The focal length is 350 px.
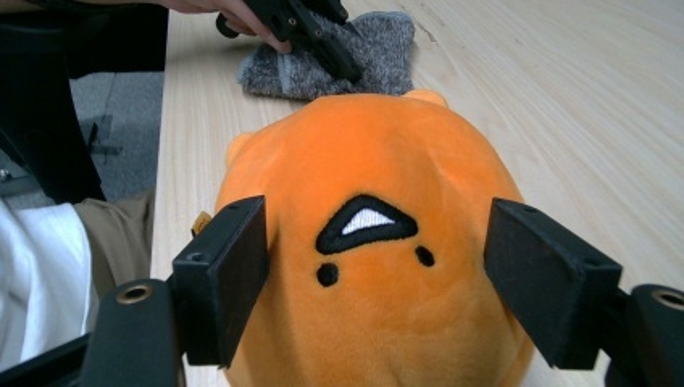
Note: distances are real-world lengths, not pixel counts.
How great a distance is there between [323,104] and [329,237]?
5.7 cm

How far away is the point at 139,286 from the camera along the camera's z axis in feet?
0.21

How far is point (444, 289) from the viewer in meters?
0.09

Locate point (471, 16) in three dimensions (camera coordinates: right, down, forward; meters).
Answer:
(0.145, -0.197, 0.388)

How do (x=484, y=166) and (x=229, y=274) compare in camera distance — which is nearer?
(x=229, y=274)

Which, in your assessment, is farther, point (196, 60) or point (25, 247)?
point (196, 60)

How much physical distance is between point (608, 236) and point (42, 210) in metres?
0.43

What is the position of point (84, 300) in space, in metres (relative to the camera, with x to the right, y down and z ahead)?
(-0.187, 0.078, 0.254)

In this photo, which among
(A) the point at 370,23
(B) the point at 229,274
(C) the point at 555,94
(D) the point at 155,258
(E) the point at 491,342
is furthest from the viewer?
(A) the point at 370,23

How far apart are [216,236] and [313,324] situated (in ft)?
0.11

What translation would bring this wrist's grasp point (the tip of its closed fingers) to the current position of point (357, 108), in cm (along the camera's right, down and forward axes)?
(-0.4, -3.5, 0.7)

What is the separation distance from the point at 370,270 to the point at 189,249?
44 mm

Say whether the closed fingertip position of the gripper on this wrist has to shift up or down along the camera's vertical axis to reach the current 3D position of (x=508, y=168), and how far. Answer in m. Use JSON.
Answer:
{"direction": "up", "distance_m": 0.024}

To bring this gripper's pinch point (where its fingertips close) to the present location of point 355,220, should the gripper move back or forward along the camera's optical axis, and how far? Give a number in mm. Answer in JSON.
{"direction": "back", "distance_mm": 18}

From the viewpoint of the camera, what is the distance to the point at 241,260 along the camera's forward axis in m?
0.08

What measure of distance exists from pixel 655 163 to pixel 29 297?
438 millimetres

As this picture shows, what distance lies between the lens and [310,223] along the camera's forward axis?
95mm

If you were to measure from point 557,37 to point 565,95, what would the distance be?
10.3cm

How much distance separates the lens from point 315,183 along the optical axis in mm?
98

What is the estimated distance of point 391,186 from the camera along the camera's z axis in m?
0.10

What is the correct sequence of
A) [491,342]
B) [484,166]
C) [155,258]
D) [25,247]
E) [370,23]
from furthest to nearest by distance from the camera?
1. [370,23]
2. [25,247]
3. [155,258]
4. [484,166]
5. [491,342]

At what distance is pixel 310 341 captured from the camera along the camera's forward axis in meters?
0.09

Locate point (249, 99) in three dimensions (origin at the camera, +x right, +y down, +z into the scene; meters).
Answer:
(-0.078, -0.080, 0.297)

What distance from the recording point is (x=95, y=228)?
29.5 cm

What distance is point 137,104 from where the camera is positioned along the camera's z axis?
4.568ft

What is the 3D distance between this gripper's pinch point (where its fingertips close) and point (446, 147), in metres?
0.04

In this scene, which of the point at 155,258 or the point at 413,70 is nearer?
the point at 155,258
